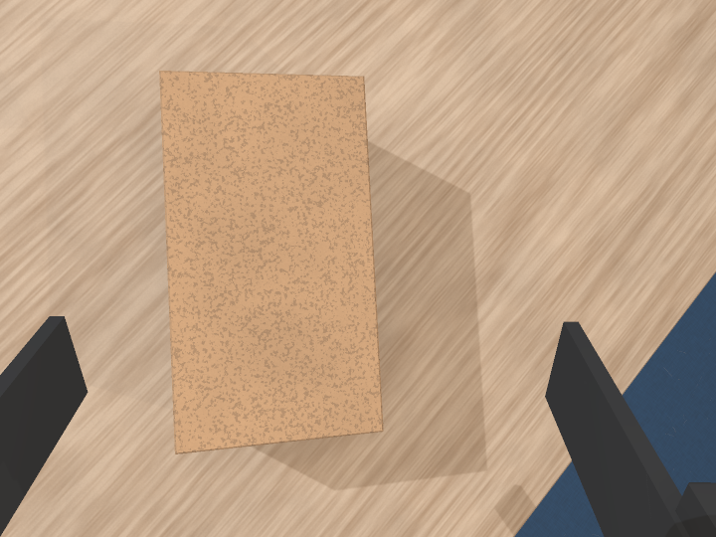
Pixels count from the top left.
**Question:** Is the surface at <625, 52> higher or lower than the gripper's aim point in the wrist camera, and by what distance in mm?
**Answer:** up: 23

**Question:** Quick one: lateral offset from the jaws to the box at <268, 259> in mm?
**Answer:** left: 28

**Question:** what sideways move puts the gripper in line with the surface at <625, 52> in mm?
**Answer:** right: 184

